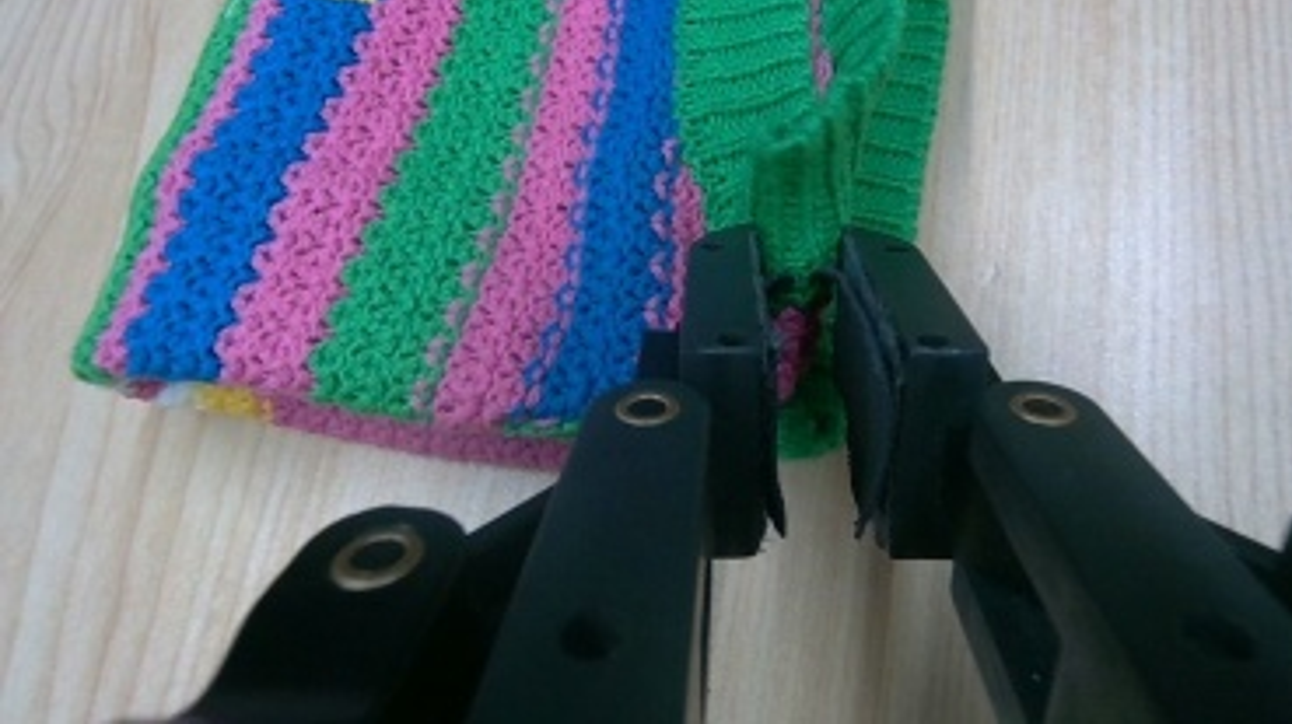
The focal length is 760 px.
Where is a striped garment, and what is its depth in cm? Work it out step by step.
Position in the image: (533, 78)
Edge pixels: (141, 176), (919, 176)
Apparent size = 919 - 141 = 778 px
Physical size: about 12.8 cm
Depth = focal length * physical size / apparent size = 760 * 12.8 / 778 = 12.5 cm
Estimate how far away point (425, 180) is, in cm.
12.3
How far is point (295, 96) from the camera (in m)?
0.131
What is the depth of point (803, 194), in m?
0.104
